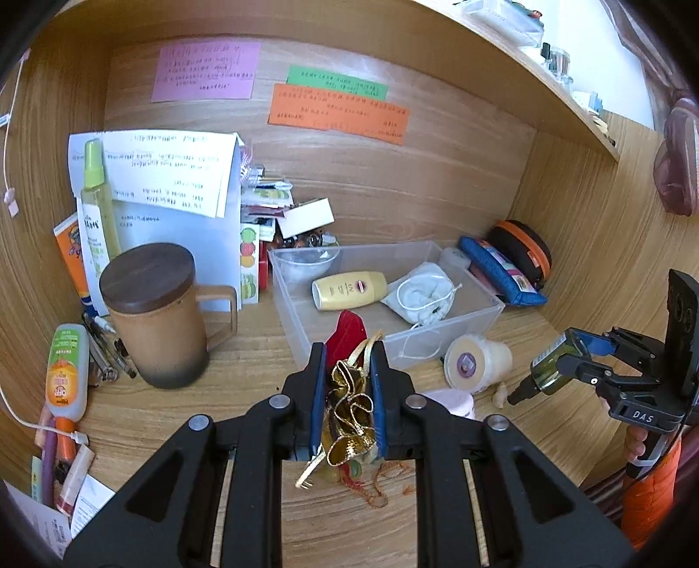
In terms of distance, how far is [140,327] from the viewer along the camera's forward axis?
0.500 feet

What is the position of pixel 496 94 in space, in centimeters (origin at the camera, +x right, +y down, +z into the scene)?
(23.0, -29.3, 29.4)

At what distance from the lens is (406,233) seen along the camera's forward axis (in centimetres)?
49.3

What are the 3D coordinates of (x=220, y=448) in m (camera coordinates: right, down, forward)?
(-0.039, 0.050, 0.063)

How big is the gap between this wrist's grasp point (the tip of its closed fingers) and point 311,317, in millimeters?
210

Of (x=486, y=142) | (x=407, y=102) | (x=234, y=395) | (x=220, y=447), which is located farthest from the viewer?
(x=486, y=142)

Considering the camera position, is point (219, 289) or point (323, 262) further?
point (323, 262)

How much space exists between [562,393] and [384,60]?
0.561 metres

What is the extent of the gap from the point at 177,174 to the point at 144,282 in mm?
93

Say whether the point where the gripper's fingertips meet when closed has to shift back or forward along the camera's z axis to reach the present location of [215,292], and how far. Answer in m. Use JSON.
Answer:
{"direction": "forward", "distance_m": 0.077}

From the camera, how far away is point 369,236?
1.551ft

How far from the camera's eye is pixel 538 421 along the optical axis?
0.244 m

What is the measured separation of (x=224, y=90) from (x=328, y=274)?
0.980 feet

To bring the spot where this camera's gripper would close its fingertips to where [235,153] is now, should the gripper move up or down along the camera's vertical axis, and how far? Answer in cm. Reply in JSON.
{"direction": "up", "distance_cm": 14.5}

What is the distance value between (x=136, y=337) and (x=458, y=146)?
52.8 cm

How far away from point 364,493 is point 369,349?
0.156m

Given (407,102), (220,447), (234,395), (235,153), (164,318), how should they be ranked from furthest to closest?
(407,102), (234,395), (235,153), (164,318), (220,447)

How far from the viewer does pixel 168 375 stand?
19.1 centimetres

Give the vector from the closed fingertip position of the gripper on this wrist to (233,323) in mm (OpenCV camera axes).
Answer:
(-106, 2, 97)

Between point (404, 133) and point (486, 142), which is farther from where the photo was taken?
point (486, 142)

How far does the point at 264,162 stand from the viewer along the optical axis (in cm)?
34.5

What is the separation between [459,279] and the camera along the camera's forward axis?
0.366m

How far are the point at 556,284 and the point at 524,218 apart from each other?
0.164 meters

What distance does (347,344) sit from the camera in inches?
4.78

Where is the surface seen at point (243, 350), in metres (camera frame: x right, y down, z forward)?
(-0.115, 0.074, 0.271)

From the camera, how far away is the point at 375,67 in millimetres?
295

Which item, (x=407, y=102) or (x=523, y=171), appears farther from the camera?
(x=523, y=171)
